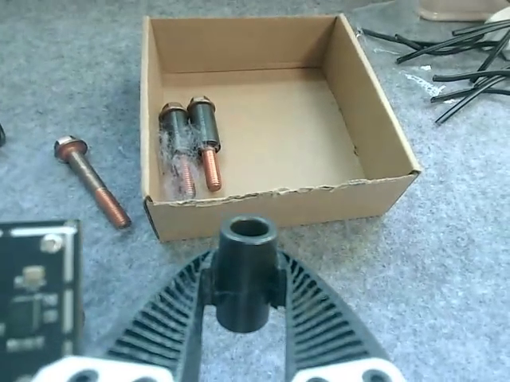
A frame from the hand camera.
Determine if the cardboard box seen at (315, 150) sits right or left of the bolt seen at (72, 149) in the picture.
right
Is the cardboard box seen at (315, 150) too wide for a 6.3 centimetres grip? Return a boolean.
True
